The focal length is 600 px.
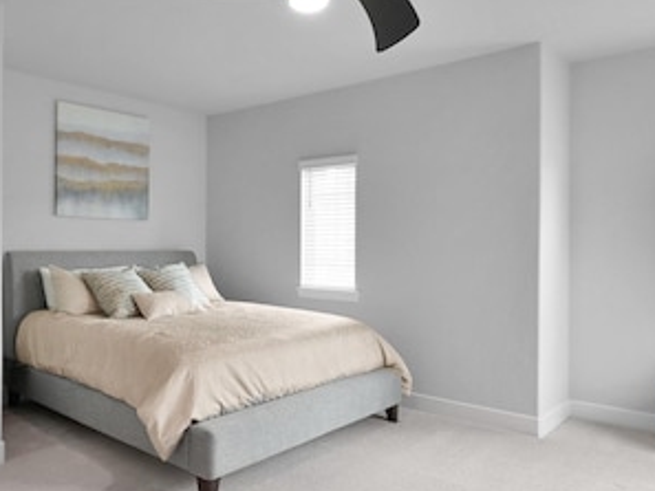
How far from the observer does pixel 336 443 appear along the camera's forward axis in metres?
3.95

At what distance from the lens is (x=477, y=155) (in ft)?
15.2

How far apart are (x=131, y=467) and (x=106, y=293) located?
1475 mm

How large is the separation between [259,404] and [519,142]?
2559 mm

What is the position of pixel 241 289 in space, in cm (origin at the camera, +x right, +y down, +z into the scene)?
(-91, 45, 602)

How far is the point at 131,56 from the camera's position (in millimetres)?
4195

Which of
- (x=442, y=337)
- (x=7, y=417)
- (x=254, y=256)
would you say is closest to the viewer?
(x=7, y=417)

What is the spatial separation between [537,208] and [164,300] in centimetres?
266

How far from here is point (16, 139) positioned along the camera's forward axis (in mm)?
4464

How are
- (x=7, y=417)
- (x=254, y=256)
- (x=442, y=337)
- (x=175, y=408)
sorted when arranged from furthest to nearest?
(x=254, y=256) > (x=442, y=337) > (x=7, y=417) > (x=175, y=408)

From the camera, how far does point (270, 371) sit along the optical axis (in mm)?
3392

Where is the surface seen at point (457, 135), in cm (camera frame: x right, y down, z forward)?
(90, -81, 474)

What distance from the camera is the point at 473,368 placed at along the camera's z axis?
15.3 ft

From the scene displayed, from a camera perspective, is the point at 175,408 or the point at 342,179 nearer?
the point at 175,408

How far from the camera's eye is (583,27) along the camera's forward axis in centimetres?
415

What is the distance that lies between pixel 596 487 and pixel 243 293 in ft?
11.3

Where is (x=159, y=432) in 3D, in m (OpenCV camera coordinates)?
(-0.84, 0.93, 2.89)

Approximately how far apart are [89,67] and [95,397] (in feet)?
8.32

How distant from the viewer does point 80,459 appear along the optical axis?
10.9 feet

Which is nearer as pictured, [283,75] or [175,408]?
[175,408]

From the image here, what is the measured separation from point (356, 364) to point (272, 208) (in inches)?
85.5

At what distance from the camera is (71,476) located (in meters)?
3.08
